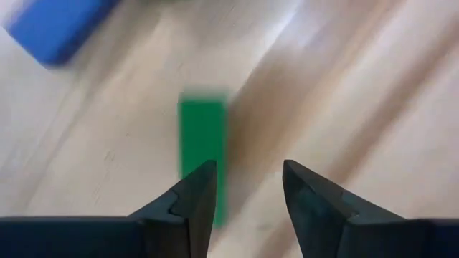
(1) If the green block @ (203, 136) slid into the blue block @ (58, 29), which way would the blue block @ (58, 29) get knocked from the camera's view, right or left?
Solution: Left
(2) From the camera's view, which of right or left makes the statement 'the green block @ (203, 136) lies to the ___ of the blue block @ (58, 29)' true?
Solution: Right
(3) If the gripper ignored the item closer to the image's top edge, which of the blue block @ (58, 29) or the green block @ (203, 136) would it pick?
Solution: The green block
